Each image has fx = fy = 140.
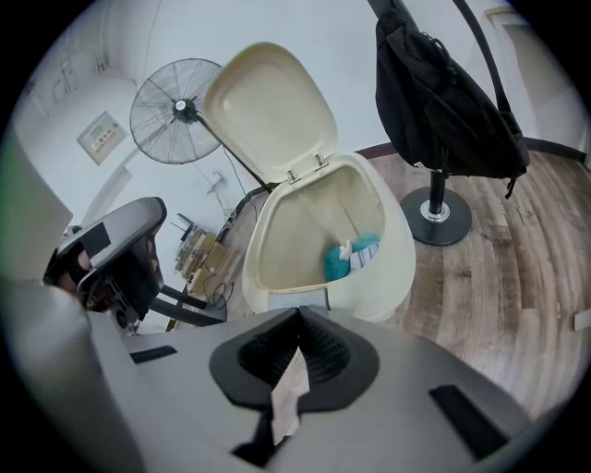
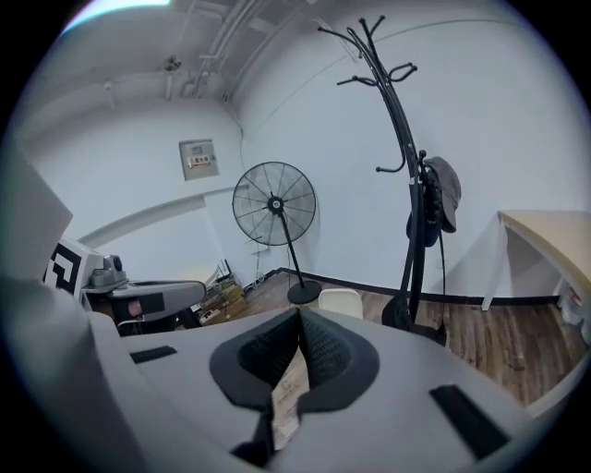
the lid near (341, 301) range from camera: 0.58m
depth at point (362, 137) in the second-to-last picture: 0.82m
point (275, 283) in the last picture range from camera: 2.19m
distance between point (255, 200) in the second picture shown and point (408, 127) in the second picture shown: 1.33m
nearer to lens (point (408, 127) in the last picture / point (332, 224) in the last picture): point (408, 127) in the last picture
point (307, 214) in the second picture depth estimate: 1.45m
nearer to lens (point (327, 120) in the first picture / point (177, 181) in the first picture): point (327, 120) in the first picture
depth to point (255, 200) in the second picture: 1.38m
